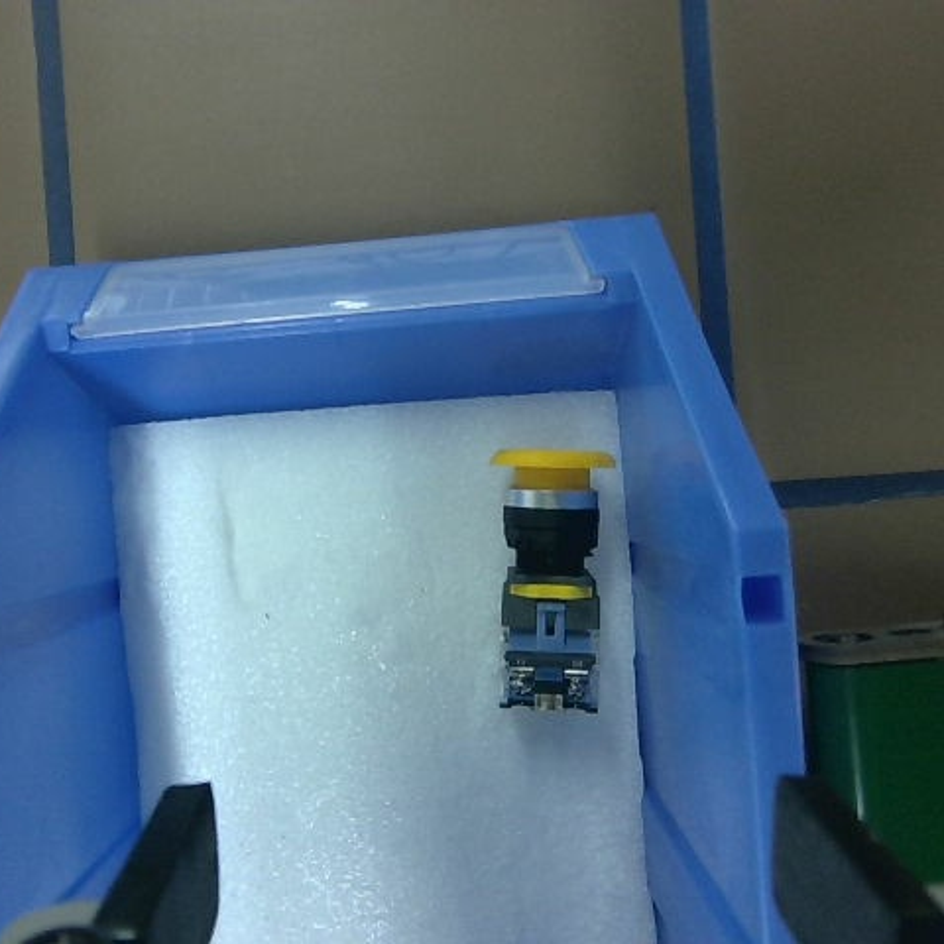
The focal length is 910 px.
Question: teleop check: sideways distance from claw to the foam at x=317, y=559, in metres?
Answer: left: 0.047 m

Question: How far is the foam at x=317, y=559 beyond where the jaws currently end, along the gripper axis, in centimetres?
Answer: about 14.8 cm

